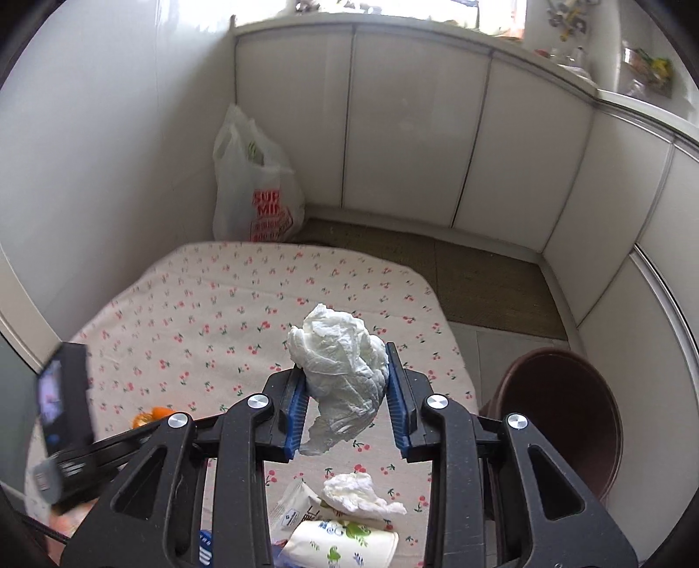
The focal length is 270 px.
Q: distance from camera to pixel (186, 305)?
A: Approx. 355 mm.
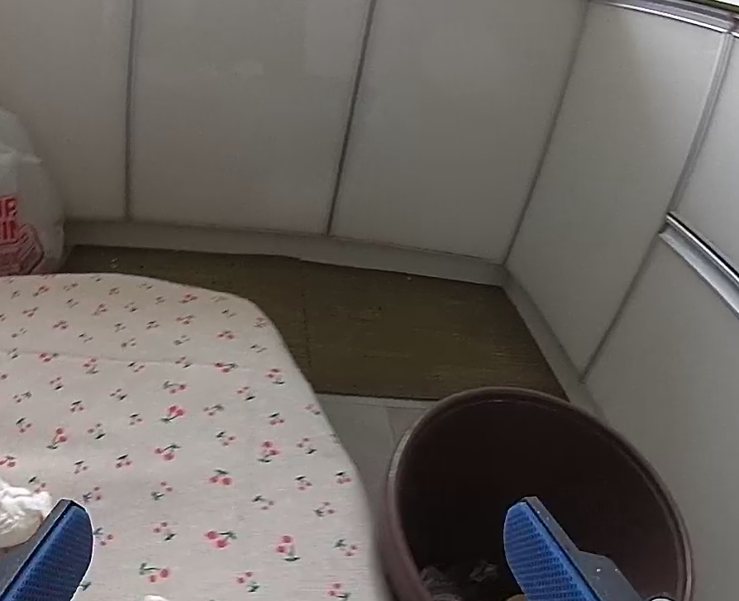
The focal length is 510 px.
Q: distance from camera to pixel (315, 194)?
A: Approx. 963 mm.
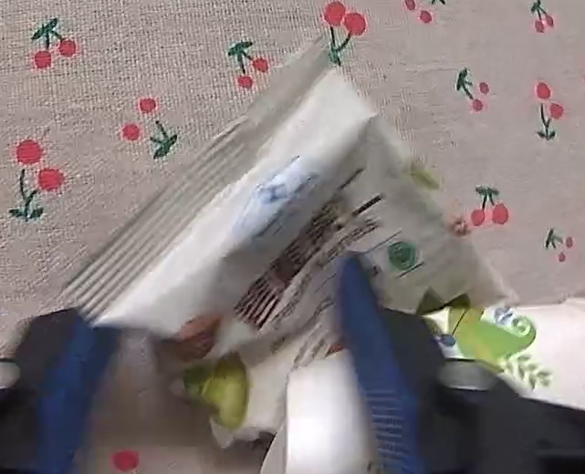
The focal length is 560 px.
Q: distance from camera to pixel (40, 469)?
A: Approx. 67 mm.
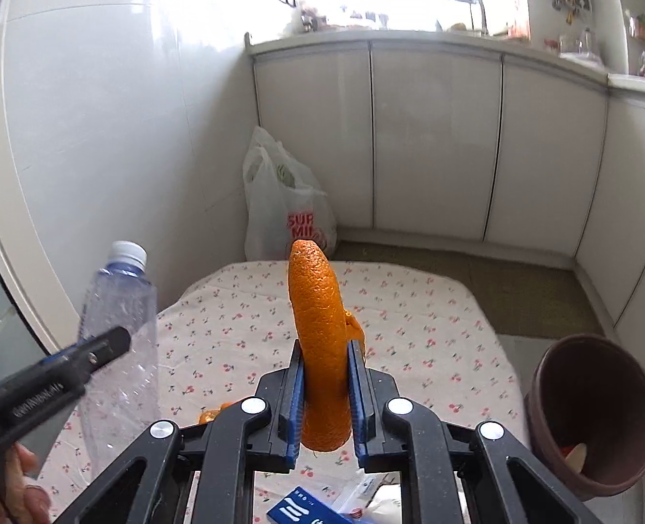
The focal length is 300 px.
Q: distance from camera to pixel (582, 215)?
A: Approx. 734 mm.
